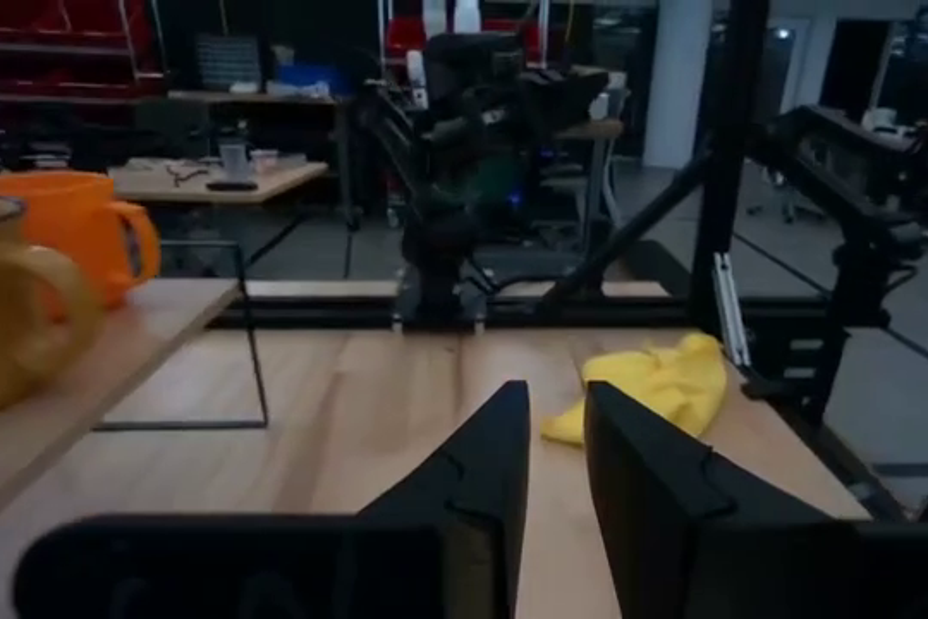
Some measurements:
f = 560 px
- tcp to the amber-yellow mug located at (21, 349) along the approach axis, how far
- 7 in
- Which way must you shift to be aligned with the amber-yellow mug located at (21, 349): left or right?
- left
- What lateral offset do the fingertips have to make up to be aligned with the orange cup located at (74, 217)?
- 13 in to the left
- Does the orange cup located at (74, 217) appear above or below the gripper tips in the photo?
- above
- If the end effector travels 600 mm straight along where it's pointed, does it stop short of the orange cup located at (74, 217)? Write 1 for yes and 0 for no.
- 0
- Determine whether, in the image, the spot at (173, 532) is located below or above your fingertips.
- below
